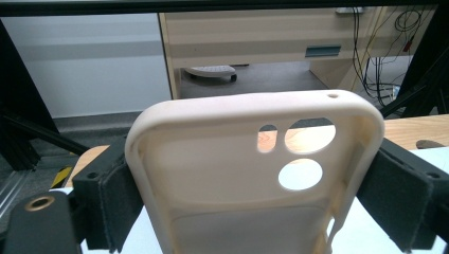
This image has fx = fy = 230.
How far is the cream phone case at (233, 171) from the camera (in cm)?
7.9
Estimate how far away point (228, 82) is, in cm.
187.9
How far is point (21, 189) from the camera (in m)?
1.100
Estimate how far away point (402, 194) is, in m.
0.071
